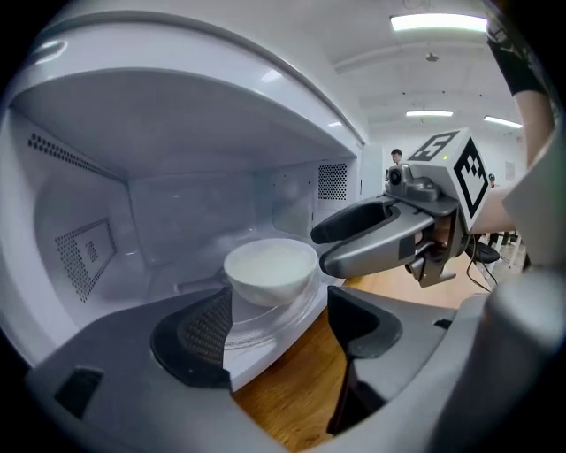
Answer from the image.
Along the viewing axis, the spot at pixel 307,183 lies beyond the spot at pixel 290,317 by 4.2 in.
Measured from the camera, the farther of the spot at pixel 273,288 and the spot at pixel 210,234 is the spot at pixel 210,234.
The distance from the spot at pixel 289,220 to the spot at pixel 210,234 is 7.6 in.
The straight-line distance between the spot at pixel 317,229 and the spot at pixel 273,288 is 3.7 in.
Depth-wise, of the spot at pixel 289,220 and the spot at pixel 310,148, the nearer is the spot at pixel 310,148.
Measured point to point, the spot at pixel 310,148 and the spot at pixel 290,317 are 7.5 in apart.
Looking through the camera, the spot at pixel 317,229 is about 6.4 in away.
